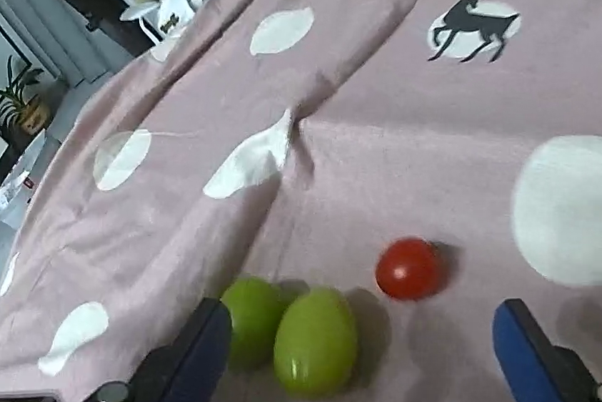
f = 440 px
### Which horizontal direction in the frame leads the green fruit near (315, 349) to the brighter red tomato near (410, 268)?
right

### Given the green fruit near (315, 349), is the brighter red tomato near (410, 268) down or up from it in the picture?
up

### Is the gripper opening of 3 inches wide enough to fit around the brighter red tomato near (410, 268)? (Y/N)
Y

